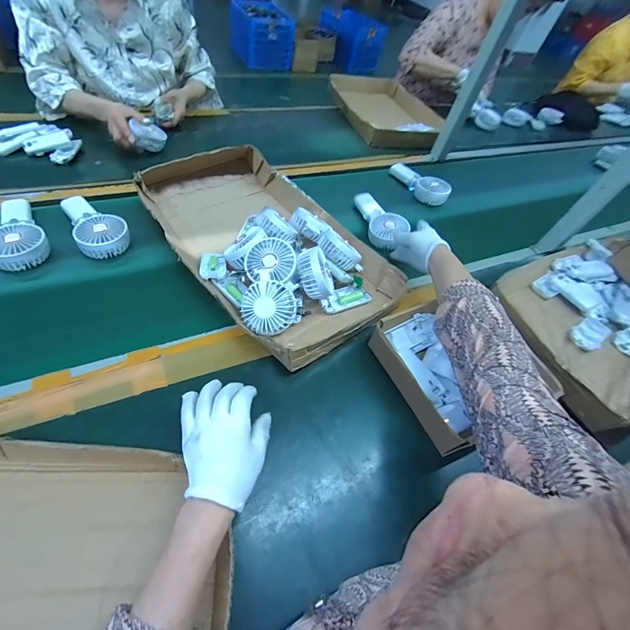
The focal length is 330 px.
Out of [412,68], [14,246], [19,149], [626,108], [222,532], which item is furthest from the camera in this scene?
[626,108]

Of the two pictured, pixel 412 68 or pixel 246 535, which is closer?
pixel 246 535

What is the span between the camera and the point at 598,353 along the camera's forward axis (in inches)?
26.55

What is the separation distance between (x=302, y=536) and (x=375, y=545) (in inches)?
3.44

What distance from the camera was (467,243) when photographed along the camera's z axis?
91.2 centimetres

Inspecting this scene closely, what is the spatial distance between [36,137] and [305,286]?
74.0 centimetres

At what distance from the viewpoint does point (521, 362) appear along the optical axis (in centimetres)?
38.3

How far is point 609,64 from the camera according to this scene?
1.653m

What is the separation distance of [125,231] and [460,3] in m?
1.404

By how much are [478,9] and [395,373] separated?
145.2 centimetres

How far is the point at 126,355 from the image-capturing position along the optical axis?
48.2 cm

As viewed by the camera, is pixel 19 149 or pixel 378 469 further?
pixel 19 149

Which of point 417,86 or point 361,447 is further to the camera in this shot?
point 417,86

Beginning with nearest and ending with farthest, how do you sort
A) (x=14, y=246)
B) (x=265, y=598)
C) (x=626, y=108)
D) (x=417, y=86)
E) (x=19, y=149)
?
(x=265, y=598) → (x=14, y=246) → (x=19, y=149) → (x=417, y=86) → (x=626, y=108)

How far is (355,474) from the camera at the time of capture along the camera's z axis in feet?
1.512

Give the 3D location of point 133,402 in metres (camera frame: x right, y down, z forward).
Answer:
(-0.251, 0.120, 0.447)

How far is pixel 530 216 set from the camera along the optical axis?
0.798 metres

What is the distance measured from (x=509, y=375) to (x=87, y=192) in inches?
31.76

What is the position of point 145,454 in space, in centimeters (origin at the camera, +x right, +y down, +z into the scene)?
(-19.6, 15.9, 37.8)

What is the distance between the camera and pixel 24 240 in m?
0.526

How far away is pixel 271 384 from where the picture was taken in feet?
1.669

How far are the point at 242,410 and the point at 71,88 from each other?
953mm

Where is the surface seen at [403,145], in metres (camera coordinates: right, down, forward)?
(0.261, -0.509, 0.982)
